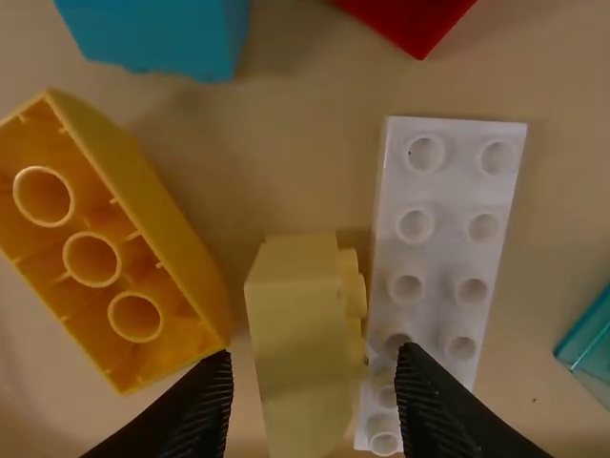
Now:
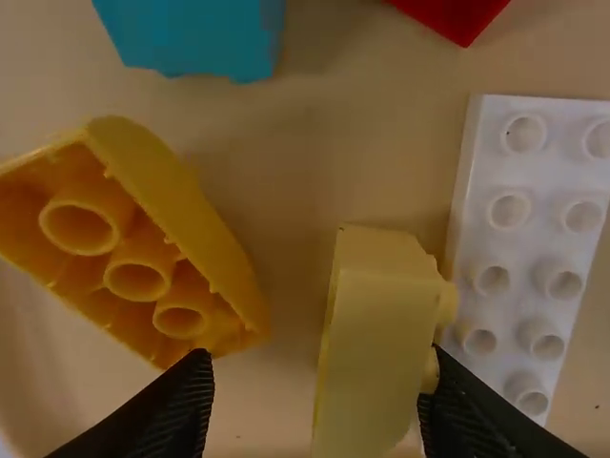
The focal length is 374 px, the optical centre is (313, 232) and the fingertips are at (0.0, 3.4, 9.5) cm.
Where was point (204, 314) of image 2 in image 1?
[159, 308]
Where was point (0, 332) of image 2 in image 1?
out of view
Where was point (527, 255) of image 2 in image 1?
[436, 264]
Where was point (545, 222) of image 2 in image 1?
[450, 234]
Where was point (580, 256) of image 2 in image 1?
[484, 264]
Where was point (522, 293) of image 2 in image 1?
[434, 299]
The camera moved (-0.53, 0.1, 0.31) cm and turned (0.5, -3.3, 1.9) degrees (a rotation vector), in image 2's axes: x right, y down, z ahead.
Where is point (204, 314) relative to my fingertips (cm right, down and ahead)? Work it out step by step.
In image 1: (159, 308)
Lens distortion: small
With the camera's turn undone = (159, 308) rotated by (-0.5, 3.3, -1.9) degrees = (186, 314)
Shift in x = 186 - 204 = -18 px
Pixels from centre = 186 - 313 = -127 px
Depth = (focal length * move right - pixels from centre * move ahead) / shift = (374 * (-0.53) - (-127) * 0.31) / (-18) = (-198.22 - (-39.37)) / (-18) = -158.85 / (-18) = 8.8 cm
Right of the camera = (x - centre x) * depth / focal length = (204 - 313) * 8.8 / 374 = -2.6 cm
Down from the camera = (y - centre y) * depth / focal length = (314 - 232) * 8.8 / 374 = 1.9 cm
From the fingertips = (right, down, depth) - fingertips = (-2.6, 1.9, 8.8) - (0.0, 3.4, 9.5) = (-2.6, -1.5, -0.7) cm
Between the fingers? maybe
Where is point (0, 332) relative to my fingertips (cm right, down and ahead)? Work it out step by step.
In image 1: out of view, so can't triangulate
Estimated depth ~ 10.7 cm
Right of the camera ~ -9.1 cm
Down from the camera ~ 2.9 cm
From the fingertips = (right, down, depth) - fingertips = (-9.1, 2.9, 10.7) - (0.0, 3.4, 9.5) = (-9.1, -0.5, 1.2) cm
Between the fingers? no
